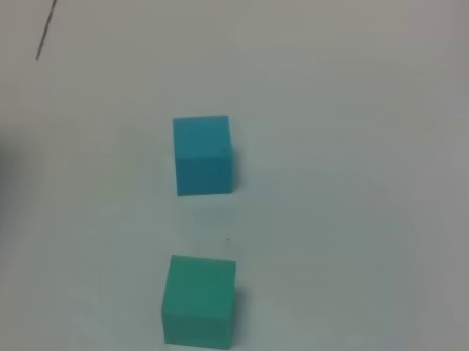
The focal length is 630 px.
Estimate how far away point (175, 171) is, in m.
0.482
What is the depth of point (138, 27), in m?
0.602
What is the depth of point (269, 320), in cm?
39.8
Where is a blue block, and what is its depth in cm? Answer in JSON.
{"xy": [201, 139], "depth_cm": 44.0}
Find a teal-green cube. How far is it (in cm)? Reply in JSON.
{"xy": [197, 308], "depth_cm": 35.9}
